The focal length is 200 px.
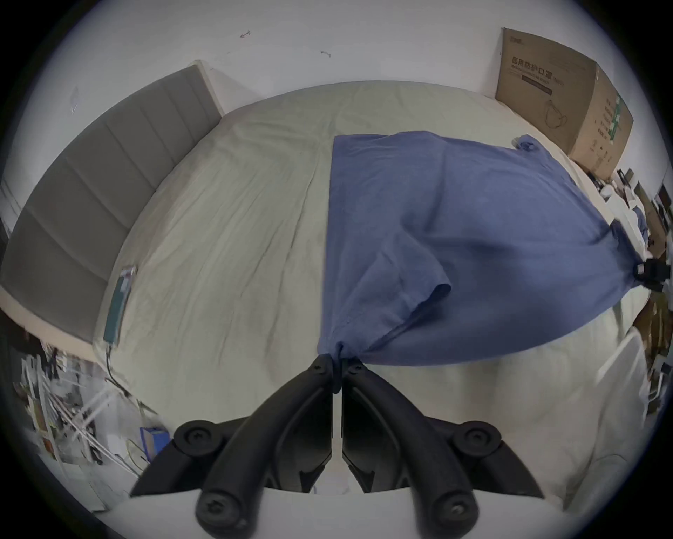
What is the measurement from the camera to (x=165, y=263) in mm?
248

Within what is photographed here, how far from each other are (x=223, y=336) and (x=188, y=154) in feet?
2.32

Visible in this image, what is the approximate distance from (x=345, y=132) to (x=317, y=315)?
36.2cm

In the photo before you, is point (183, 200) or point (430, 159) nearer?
point (430, 159)

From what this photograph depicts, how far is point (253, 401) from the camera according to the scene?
14.5cm

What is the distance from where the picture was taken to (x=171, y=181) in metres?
0.41

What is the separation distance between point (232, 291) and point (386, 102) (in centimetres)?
61.9

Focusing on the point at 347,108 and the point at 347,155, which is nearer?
the point at 347,155

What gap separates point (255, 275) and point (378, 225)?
144mm

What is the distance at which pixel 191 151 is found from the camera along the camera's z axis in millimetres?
518

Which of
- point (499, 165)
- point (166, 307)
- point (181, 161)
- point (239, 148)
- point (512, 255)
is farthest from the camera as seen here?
point (181, 161)

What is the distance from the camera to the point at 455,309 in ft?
0.49

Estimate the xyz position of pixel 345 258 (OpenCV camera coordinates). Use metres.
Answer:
(0.008, -0.012, 0.196)

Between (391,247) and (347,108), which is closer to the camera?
(391,247)

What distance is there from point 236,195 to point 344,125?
0.28 m

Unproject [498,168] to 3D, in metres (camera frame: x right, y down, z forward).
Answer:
(0.265, -0.167, 0.227)

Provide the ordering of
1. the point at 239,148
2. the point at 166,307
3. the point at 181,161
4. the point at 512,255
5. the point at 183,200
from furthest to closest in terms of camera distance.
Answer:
1. the point at 181,161
2. the point at 239,148
3. the point at 183,200
4. the point at 166,307
5. the point at 512,255

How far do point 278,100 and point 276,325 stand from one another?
89.5 centimetres

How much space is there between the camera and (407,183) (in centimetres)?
22.6

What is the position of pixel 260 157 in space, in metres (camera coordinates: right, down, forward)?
(-0.154, -0.226, 0.341)

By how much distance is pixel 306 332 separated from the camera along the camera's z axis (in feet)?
0.56

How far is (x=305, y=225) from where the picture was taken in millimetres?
233

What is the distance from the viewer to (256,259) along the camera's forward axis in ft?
0.72
